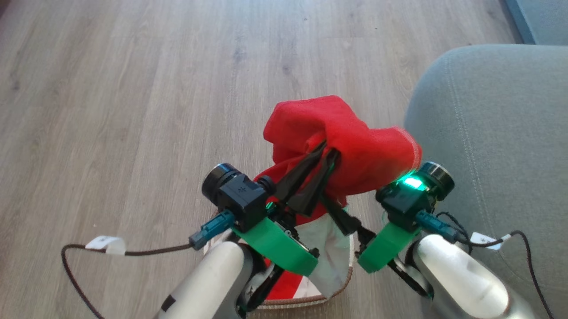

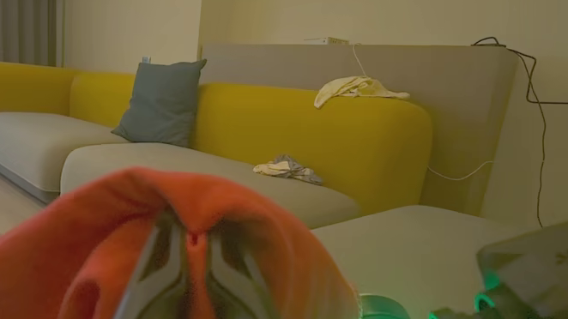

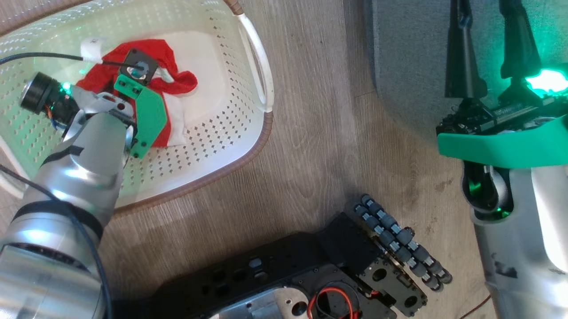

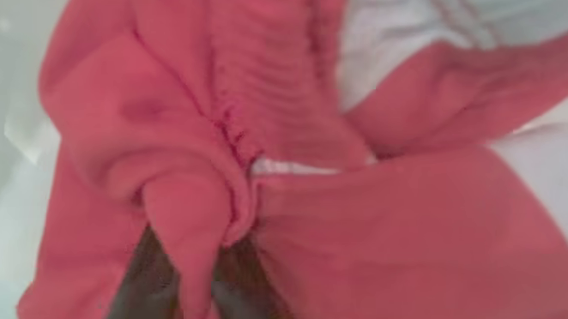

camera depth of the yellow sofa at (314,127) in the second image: 161 cm
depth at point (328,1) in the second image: 212 cm
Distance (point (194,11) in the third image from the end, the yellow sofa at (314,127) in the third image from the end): 120 cm
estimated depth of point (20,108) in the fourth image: 10 cm
